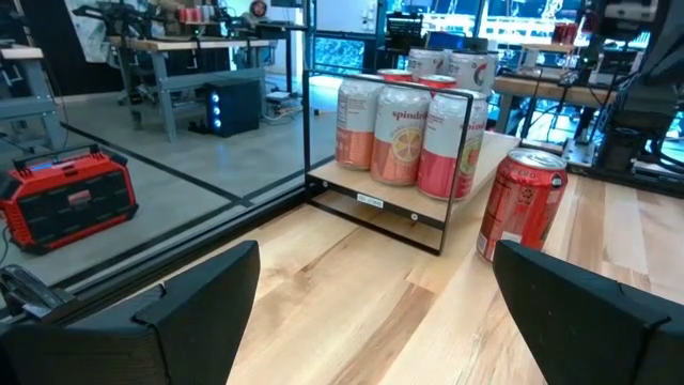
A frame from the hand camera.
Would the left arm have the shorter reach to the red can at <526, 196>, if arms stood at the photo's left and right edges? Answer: no
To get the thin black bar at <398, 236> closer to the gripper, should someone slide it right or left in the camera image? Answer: left
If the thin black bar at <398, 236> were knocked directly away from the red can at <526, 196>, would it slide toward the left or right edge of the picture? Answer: left
